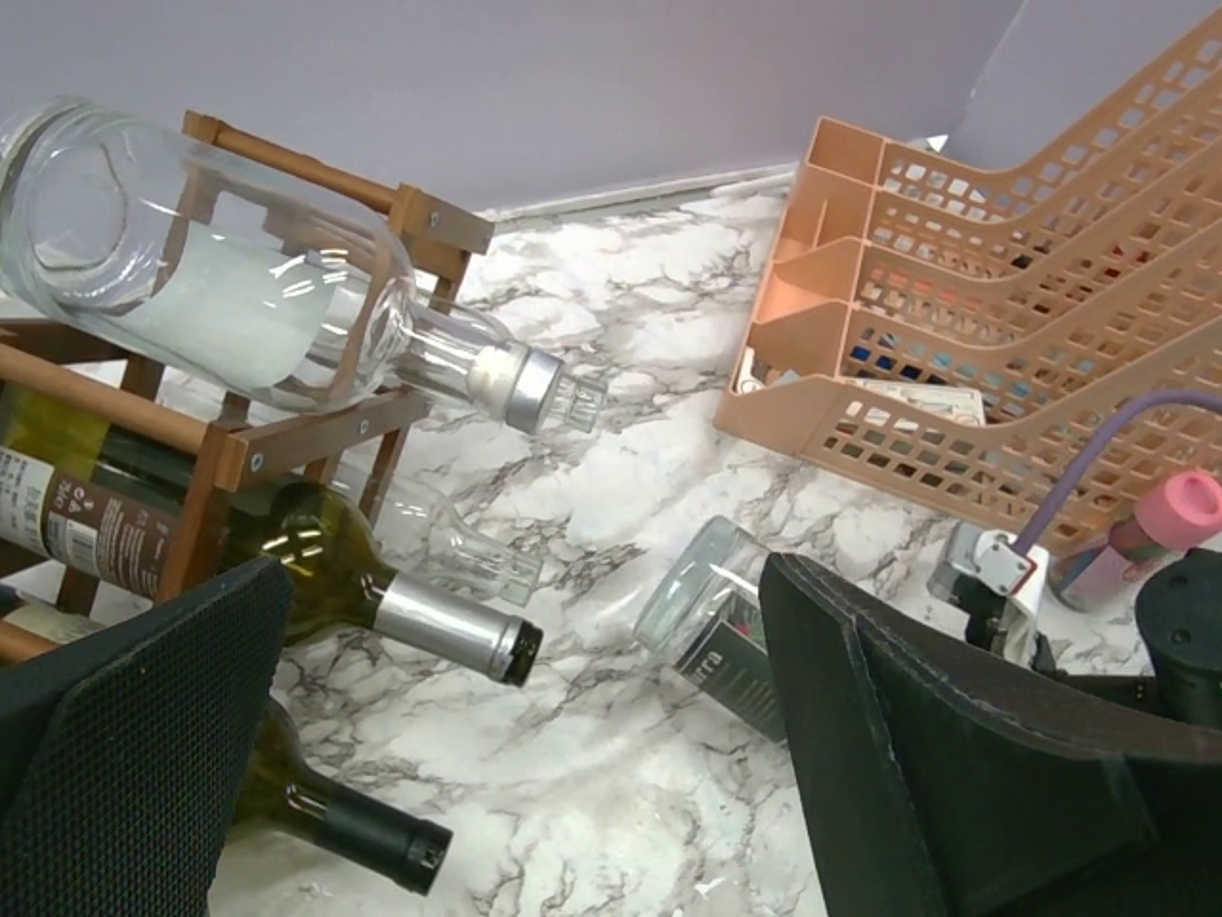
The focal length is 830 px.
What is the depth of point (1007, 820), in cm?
7.2
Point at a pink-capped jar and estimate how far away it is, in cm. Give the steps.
Position in the image: (1182, 514)
Edge pixels: (1053, 593), (1221, 488)
Size in the image = sqrt((1221 - 1053)^2 + (593 - 488)^2) = 198 px
Physical size ≈ 13.0 cm
Depth = focal length * physical size / size in the image = 830 * 13.0 / 198 = 54.5 cm
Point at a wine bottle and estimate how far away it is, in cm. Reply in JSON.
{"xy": [81, 486], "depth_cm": 33.2}
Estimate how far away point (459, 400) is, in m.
0.338
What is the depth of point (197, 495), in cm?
29.5
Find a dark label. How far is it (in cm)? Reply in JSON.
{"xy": [726, 660], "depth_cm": 46.5}
